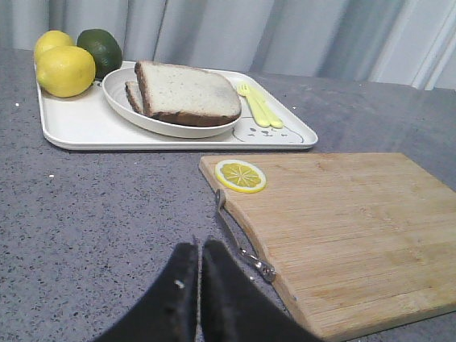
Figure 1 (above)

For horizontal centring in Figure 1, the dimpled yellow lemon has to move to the right.
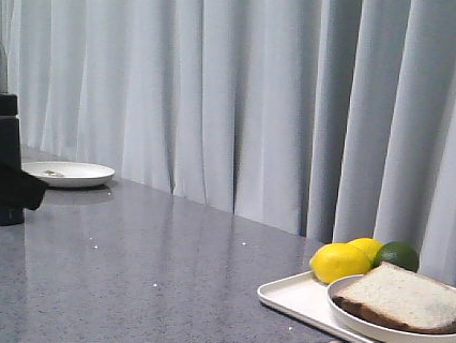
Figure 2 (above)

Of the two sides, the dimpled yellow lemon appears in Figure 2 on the right.
